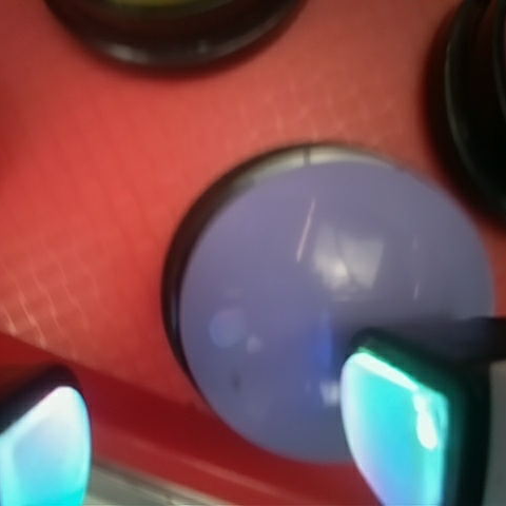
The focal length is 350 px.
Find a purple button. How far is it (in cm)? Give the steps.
Position in the image: (325, 242)
Edge pixels: (206, 398), (420, 181)
Span in pixels = sqrt((420 - 206)**2 + (398 - 181)**2) = 305 px
True span ~ 6.5 cm
Depth = focal length * true span / span in pixels = 350 * 6.5 / 305 = 7.5 cm
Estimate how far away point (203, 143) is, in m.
0.104
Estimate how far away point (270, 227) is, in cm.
7.1
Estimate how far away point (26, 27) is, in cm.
10.3
